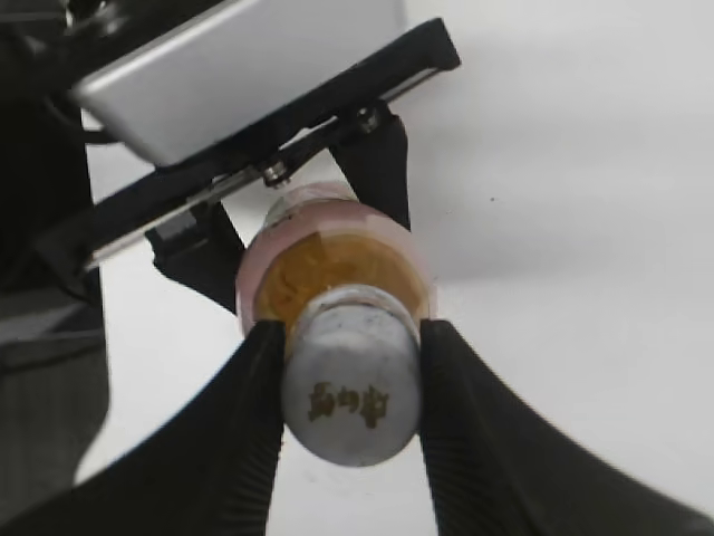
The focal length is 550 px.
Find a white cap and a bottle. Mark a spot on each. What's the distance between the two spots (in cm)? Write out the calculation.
White cap: at (350, 382), depth ≈ 10.1 cm
Bottle: at (330, 268), depth ≈ 13.6 cm
Difference across the image ≈ 2.0 cm
Depth difference = 13.6 − 10.1 = 3.5 cm
Straight-line distance = √(difference across the image² + depth difference²) = √(2.0² + 3.5²) = 4.0 cm
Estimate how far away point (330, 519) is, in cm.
34.3
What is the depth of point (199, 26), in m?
0.096
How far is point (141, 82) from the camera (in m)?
0.096
